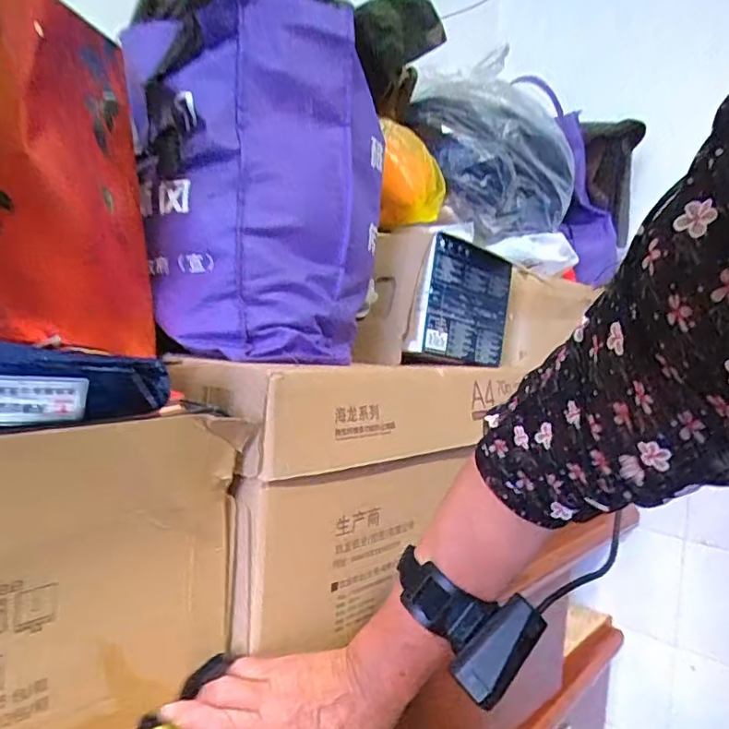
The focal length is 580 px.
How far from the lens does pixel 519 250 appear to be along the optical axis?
81.0cm

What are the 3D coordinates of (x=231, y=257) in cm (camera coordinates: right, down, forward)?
(-11.5, -9.2, 49.7)

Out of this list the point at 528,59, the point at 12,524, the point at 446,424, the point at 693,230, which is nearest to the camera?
the point at 693,230

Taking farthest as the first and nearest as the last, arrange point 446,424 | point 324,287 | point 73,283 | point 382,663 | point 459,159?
point 459,159, point 446,424, point 324,287, point 73,283, point 382,663

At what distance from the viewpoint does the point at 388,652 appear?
39.6cm

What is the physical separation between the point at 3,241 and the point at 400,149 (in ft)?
1.519

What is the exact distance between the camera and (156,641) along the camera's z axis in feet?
1.347

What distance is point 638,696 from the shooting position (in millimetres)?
1044

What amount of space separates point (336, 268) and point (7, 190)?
26.9 cm

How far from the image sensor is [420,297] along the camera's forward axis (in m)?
0.661

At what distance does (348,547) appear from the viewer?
1.667 ft

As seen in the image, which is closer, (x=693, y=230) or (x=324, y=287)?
(x=693, y=230)

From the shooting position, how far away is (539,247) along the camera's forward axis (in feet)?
2.702

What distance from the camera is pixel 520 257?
0.814 meters

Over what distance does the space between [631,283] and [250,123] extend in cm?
39.6

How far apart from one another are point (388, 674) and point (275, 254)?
1.128 ft

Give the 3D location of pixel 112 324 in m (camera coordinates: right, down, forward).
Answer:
(-0.212, -0.034, 0.487)

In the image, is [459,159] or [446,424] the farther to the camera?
[459,159]

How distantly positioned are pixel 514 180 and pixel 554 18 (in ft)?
1.054

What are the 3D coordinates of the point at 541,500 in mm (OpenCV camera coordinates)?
(112, 86, 367)

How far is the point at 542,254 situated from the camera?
2.710 feet

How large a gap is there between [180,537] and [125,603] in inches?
2.09

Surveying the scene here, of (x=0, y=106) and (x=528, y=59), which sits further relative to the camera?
(x=528, y=59)
